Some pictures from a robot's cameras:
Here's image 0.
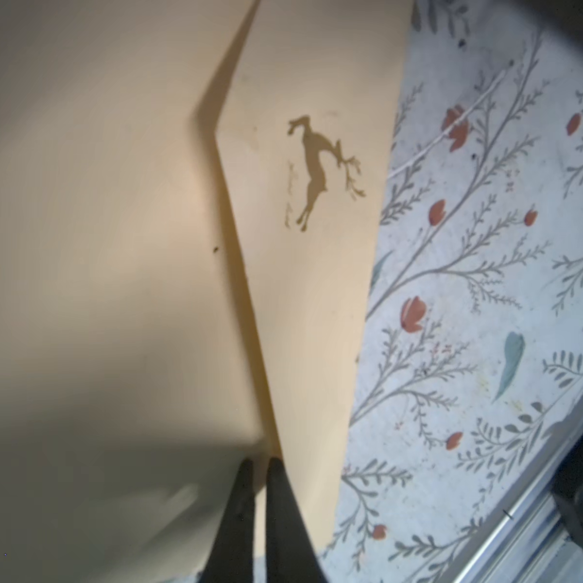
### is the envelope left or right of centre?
left

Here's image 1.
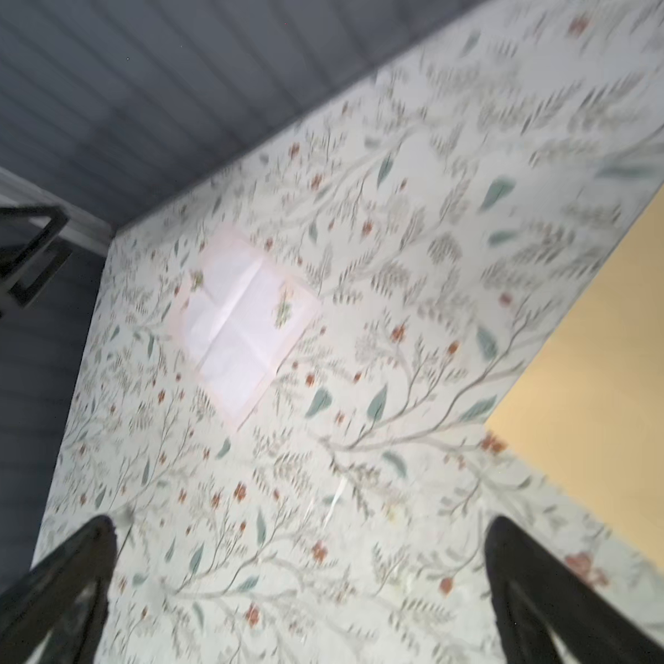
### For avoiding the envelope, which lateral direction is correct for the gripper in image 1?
left

